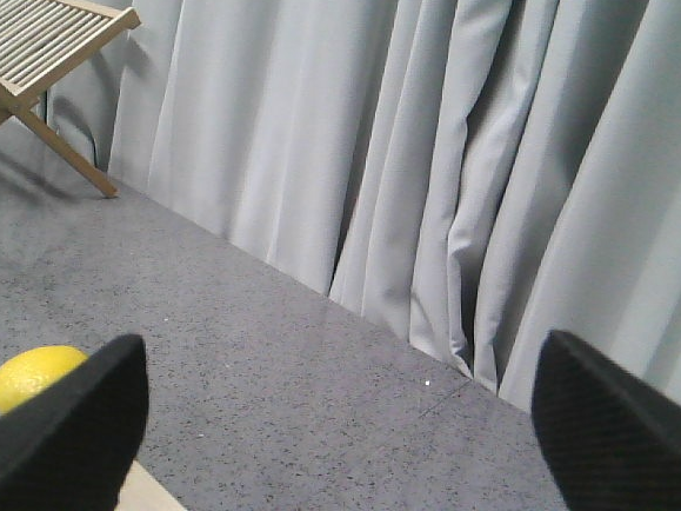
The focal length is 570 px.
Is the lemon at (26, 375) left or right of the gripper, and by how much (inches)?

left: 7.4 inches

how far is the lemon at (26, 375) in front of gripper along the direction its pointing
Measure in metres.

0.190 metres

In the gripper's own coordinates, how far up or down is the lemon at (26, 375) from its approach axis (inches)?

down: 5.3 inches

